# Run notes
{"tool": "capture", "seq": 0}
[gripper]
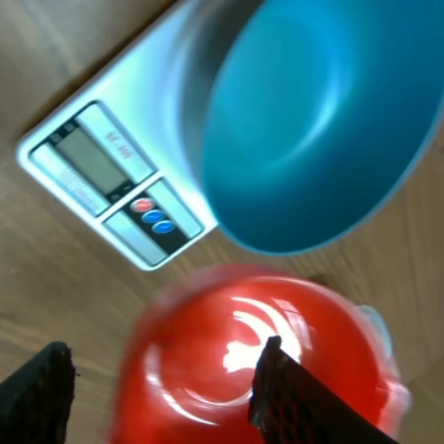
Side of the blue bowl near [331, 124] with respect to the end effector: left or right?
right
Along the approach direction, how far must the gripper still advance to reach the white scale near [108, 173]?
182 mm
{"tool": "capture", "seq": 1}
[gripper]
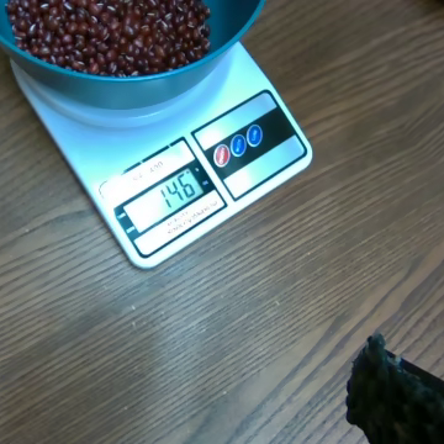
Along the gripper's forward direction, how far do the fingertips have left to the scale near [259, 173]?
194 mm
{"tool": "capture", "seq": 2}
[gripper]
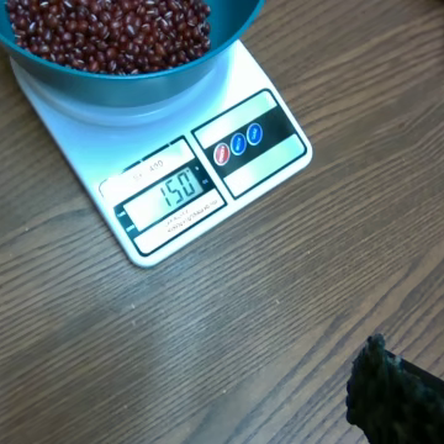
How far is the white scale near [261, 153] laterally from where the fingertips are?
right by 64 mm
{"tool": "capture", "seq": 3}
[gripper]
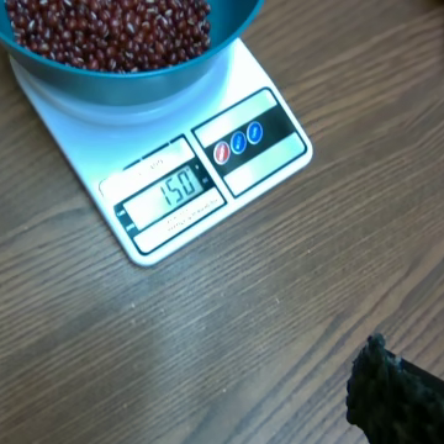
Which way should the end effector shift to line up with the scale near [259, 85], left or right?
right
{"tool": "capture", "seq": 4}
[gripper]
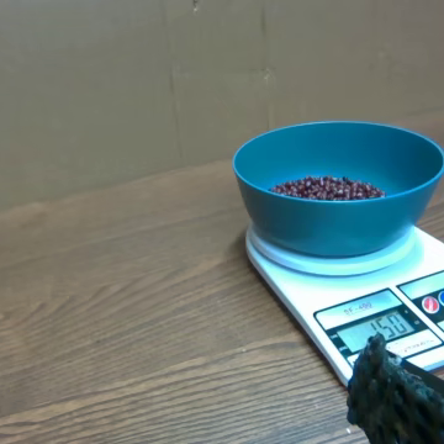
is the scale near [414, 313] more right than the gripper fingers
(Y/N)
Y
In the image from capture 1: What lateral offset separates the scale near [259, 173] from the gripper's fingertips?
right by 62 mm
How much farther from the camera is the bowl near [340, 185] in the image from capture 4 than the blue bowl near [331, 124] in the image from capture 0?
91 mm
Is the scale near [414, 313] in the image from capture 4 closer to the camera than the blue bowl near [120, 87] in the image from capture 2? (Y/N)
N
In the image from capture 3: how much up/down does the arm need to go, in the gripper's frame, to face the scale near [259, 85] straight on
up by 35 mm
